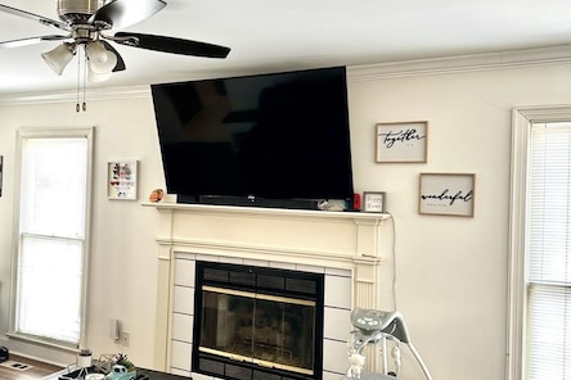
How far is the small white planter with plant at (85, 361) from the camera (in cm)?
329.1
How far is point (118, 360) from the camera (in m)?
3.281
